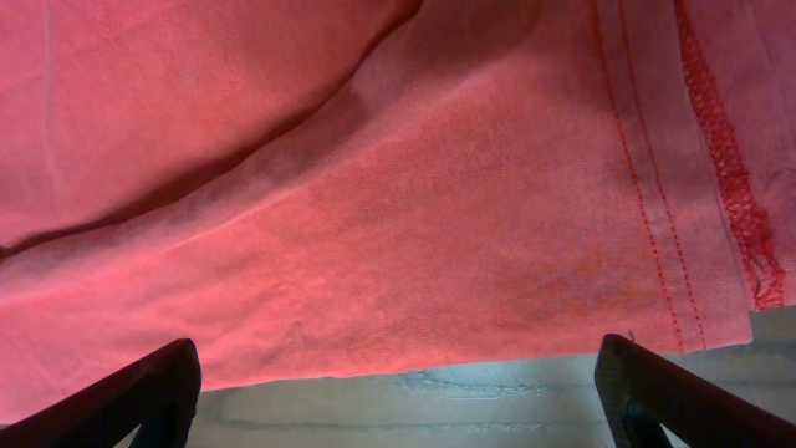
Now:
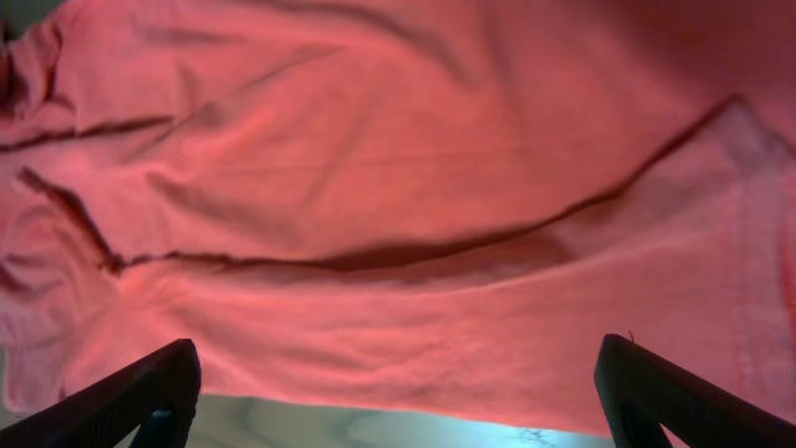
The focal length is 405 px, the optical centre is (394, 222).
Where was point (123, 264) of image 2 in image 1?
out of view
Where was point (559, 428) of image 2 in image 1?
[446, 363]
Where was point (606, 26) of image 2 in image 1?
out of view
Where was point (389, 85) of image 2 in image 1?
out of view
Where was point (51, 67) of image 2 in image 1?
out of view
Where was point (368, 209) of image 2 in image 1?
[120, 127]
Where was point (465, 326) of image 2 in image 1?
[295, 260]
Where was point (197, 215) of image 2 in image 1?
out of view
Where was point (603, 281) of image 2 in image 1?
[445, 149]
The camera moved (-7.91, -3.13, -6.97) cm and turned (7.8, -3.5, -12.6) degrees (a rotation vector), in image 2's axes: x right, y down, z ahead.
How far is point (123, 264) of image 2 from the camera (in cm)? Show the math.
In image 1: out of view, so can't triangulate
Estimated depth ≈ 35.1 cm
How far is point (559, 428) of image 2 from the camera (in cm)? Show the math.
In image 1: (446, 363)
Lens distortion: small
Without the rotation = (446, 363) rotated by (-7.8, 3.5, 12.6) degrees = (434, 441)
Parallax in x = 434 - 559 = -125 px
Pixels from centre = 434 - 394 = 40 px
Depth = (focal length × move right - pixels from centre × move ahead) / parallax = (405 × (-7.91) - 40 × (-6.97)) / (-125) = (-3203.55 - (-278.8)) / (-125) = -2924.75 / (-125) = 23.4 cm
